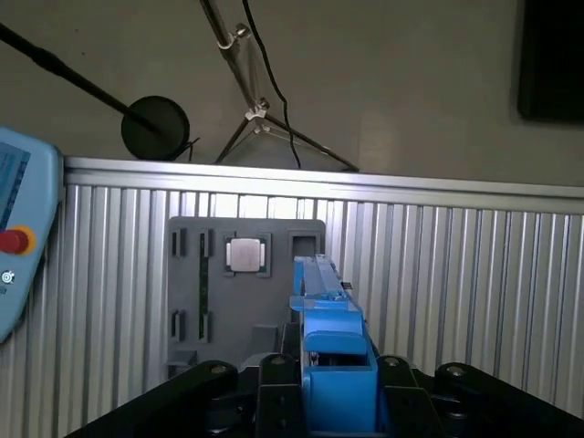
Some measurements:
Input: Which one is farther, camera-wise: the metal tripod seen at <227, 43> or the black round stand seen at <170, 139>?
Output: black round stand
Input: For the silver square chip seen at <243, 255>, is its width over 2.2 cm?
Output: yes
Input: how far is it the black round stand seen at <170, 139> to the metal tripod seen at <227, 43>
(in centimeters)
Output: 78.1
